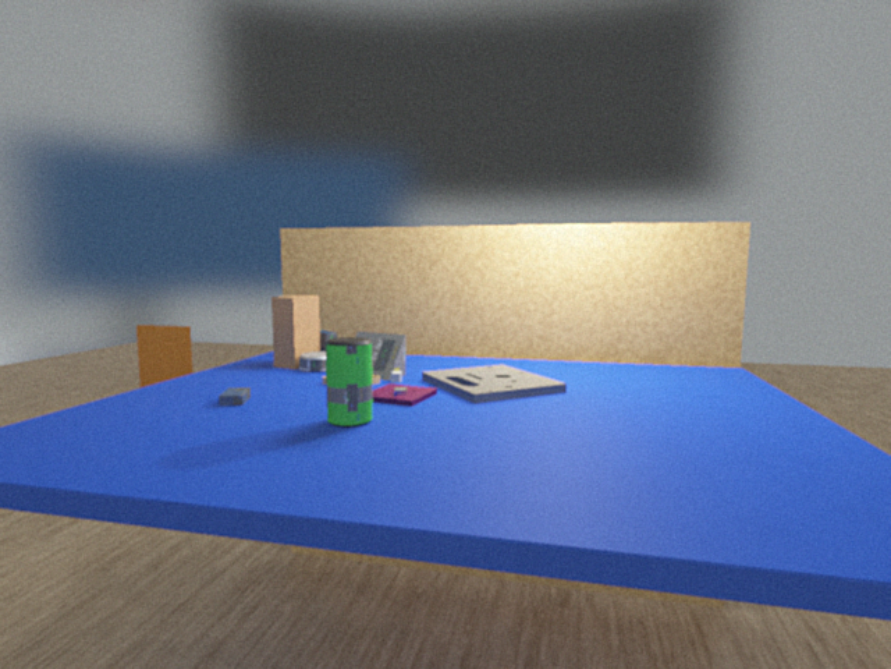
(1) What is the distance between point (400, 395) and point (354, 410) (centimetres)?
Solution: about 16.5cm
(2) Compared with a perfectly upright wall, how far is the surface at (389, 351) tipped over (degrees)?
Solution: about 37 deg
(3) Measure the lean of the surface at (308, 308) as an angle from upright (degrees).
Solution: about 0 deg
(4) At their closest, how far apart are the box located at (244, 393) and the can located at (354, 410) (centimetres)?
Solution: about 18.0cm
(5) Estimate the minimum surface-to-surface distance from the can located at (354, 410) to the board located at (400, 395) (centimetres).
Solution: about 8.1cm
